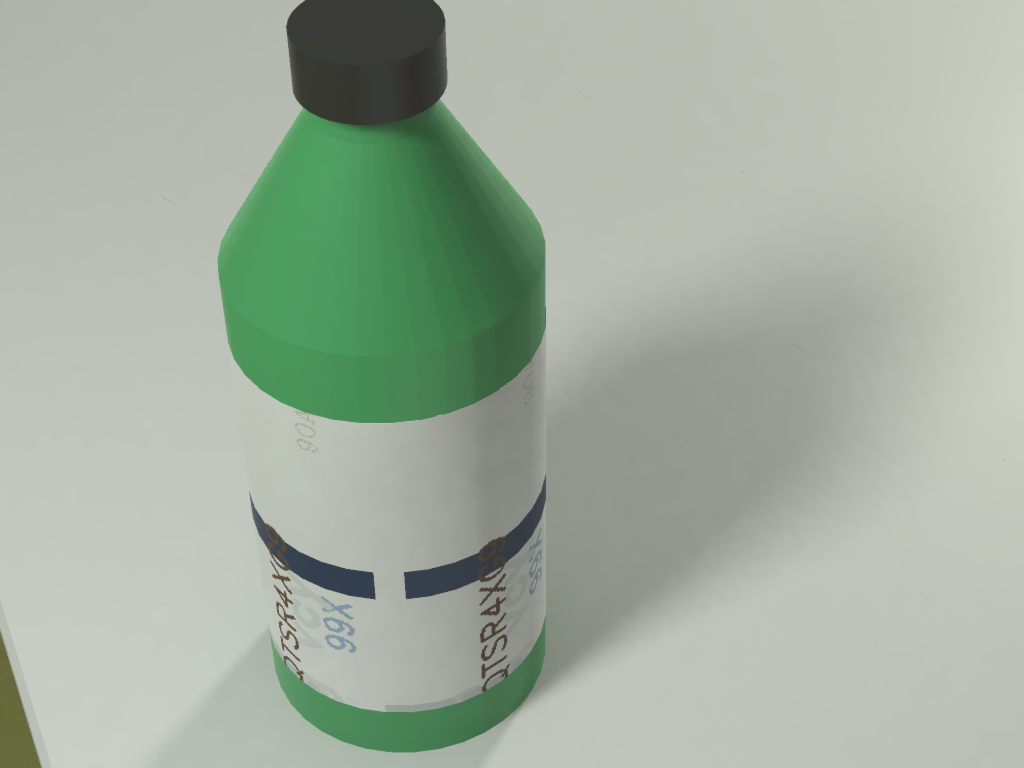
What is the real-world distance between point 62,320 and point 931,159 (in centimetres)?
28.6

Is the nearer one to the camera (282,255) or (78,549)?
(282,255)

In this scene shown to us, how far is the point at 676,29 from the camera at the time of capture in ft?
2.283

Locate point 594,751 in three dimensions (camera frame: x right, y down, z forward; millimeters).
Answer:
(19, 87, 450)

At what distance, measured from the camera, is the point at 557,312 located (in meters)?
0.573

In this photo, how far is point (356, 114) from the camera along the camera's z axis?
0.355 meters

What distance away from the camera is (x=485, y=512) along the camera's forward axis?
40.7cm

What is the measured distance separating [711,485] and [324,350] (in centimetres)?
17.6

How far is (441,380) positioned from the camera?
1.235ft

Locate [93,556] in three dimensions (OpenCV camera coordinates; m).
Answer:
(-0.110, 0.045, 0.499)

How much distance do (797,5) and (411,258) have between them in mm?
382

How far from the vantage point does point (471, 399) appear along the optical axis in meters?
0.384

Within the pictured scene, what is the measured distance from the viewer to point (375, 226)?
36.4cm

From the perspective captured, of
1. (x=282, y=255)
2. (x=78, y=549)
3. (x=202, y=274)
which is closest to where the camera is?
(x=282, y=255)

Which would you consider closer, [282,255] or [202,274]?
[282,255]

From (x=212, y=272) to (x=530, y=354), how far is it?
0.725 feet

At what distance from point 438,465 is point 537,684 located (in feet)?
0.314

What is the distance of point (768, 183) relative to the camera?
0.622 m

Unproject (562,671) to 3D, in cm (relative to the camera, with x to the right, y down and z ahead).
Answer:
(1.2, 7.1, 46.8)

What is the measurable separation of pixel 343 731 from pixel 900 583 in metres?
0.148

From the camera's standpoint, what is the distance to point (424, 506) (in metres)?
0.397

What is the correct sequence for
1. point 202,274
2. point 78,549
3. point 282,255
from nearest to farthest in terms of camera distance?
point 282,255, point 78,549, point 202,274
